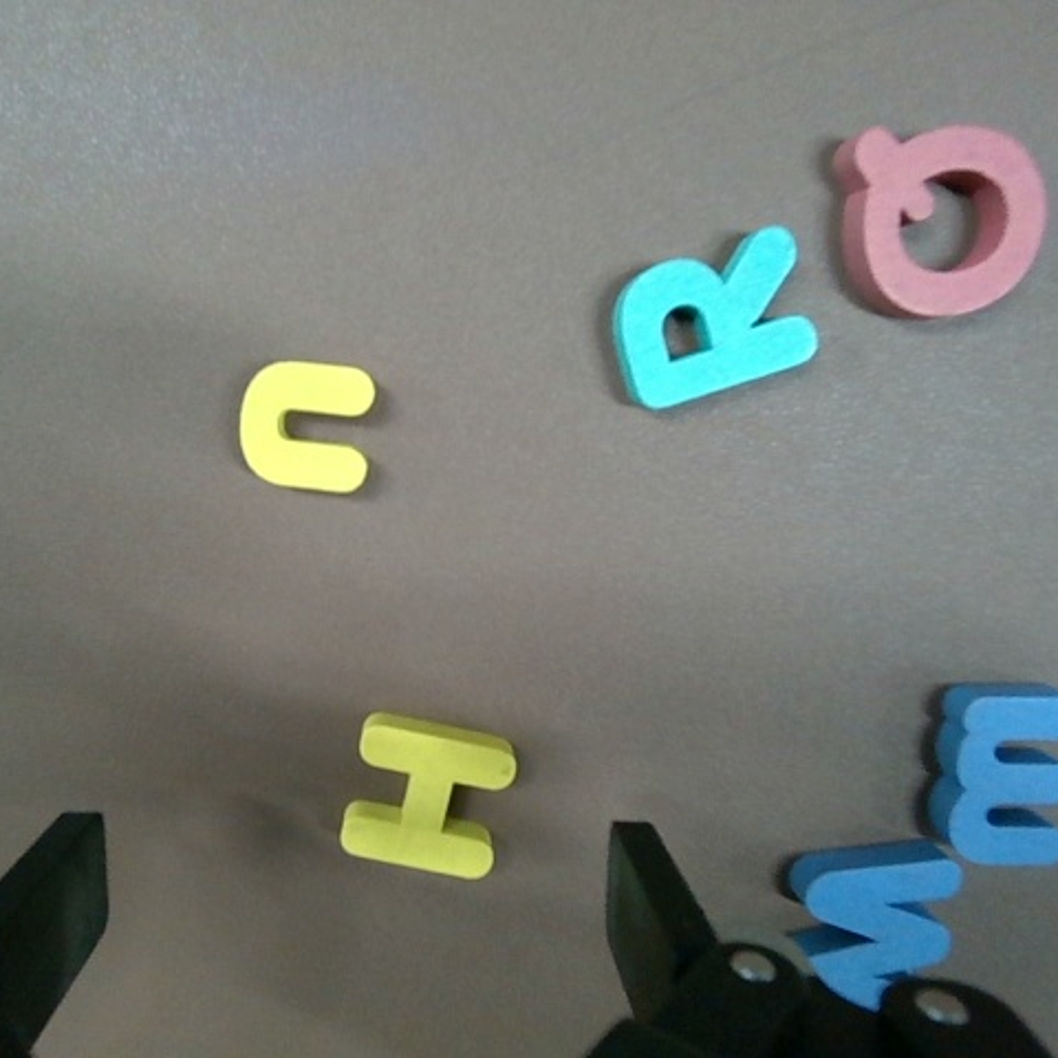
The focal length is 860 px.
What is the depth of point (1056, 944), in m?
0.184
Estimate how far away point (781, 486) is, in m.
0.167
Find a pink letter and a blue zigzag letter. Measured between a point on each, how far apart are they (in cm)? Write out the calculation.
Pink letter: at (981, 164), depth ~ 14.8 cm
Blue zigzag letter: at (862, 891), depth ~ 17.4 cm
Gap across the image ~ 13.8 cm
Depth gap = 17.4 - 14.8 = 2.6 cm
Total distance = sqrt(gap across the image**2 + depth gap**2) = sqrt(13.8**2 + 2.6**2) = 14.0 cm
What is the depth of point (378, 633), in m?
0.174
